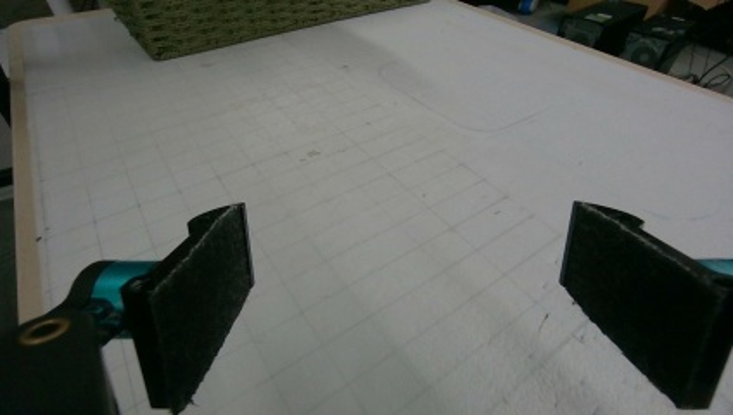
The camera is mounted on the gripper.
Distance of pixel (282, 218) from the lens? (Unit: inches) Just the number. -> 8.6
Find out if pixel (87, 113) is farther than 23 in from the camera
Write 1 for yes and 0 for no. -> 0
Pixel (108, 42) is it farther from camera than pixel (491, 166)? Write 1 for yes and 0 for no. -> 1
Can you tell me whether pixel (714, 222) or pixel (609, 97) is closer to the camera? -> pixel (714, 222)
